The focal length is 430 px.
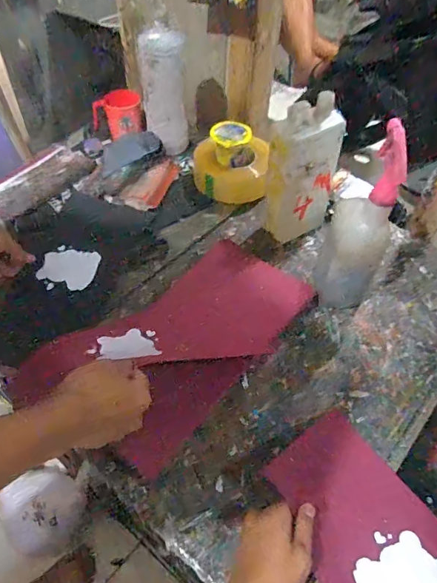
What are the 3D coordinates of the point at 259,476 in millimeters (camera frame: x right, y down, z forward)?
(48, 220, 498)

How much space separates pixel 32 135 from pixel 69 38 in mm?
369

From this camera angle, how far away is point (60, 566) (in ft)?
2.943

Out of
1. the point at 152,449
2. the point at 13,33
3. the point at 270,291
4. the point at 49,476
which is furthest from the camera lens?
the point at 13,33

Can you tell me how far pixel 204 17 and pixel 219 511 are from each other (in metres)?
0.843

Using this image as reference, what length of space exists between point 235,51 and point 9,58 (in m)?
1.078

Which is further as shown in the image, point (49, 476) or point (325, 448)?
point (49, 476)

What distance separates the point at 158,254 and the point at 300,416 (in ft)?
1.148

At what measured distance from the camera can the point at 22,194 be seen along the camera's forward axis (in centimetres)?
77.7

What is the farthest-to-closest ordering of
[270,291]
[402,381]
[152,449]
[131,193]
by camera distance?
[131,193]
[270,291]
[402,381]
[152,449]

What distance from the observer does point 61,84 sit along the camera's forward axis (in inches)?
67.40

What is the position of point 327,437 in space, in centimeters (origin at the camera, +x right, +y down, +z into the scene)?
(13.5, 18.4, 53.3)

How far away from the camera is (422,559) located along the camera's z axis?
0.448 metres

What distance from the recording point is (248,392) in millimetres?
561

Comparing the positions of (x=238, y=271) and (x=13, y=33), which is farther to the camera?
(x=13, y=33)

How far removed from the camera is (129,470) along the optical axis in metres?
0.487

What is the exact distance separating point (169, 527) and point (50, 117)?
1676 mm

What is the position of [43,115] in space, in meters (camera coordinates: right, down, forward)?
(-0.675, -0.670, 1.695)

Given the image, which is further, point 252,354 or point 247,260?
point 247,260

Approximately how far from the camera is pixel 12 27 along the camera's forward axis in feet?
4.981

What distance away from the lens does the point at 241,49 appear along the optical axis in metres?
0.863

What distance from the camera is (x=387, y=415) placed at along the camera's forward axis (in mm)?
552

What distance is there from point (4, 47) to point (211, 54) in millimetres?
1031
